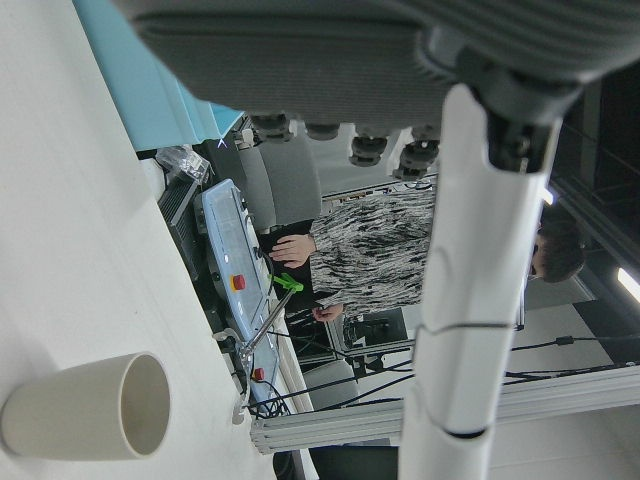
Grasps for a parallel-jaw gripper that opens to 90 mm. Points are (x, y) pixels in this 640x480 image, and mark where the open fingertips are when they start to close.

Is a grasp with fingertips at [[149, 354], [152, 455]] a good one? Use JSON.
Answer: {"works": false, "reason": "misses"}

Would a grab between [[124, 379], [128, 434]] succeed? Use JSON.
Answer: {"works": false, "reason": "too_narrow"}

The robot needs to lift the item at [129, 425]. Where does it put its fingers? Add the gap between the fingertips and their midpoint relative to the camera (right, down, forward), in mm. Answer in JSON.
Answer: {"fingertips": [[112, 349], [113, 471]], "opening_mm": 90, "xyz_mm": [-162, 132, 358]}

